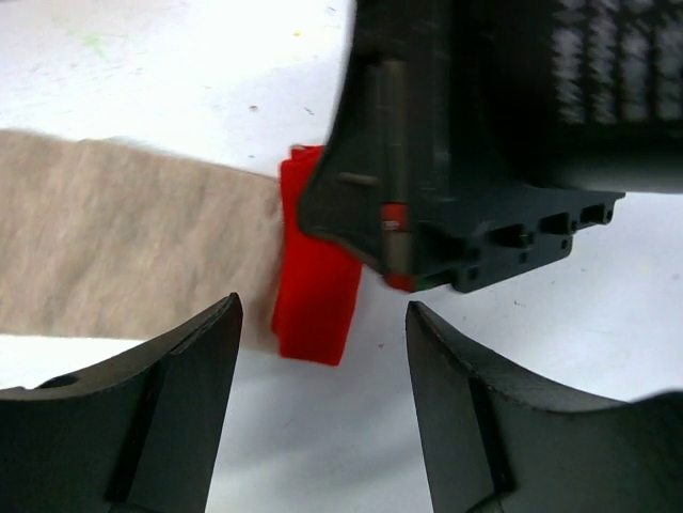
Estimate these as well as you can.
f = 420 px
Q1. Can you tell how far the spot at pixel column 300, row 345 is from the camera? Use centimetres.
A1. 18.4

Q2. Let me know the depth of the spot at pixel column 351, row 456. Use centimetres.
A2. 19.3

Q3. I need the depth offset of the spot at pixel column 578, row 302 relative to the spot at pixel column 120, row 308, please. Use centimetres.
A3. 4.3

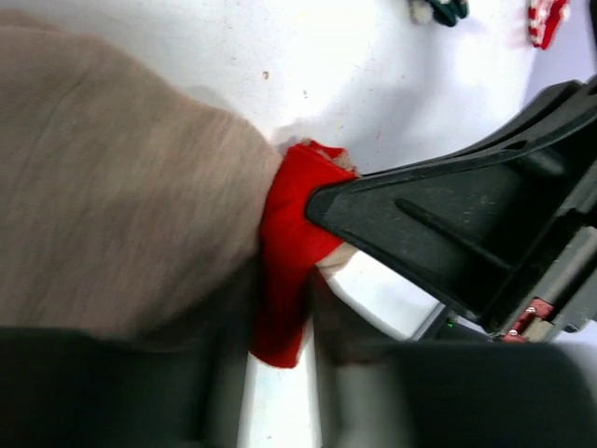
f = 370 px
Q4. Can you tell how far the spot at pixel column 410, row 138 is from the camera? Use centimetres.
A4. 26.2

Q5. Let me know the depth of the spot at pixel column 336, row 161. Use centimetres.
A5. 15.1

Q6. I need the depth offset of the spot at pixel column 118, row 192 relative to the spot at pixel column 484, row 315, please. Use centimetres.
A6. -3.5

